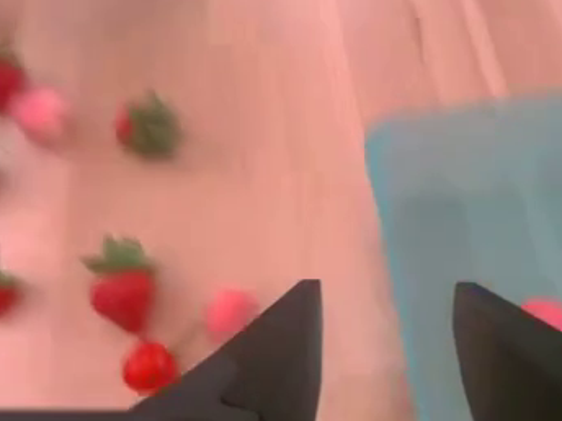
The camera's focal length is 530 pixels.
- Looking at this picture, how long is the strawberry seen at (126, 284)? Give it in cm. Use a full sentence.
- The physical length of the strawberry seen at (126, 284) comes to roughly 4.6 centimetres.
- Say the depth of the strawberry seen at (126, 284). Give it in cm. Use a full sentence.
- The distance between the lens and the strawberry seen at (126, 284) is 27.0 centimetres.
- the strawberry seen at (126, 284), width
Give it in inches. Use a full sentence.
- The real-world width of the strawberry seen at (126, 284) is close to 1.2 inches.
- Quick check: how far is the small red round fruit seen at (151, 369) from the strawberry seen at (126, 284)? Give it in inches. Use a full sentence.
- The Euclidean distance from the small red round fruit seen at (151, 369) to the strawberry seen at (126, 284) measures 1.8 inches.
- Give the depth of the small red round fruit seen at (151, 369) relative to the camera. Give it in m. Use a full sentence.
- Seen from the camera, the small red round fruit seen at (151, 369) lies at a depth of 0.257 metres.
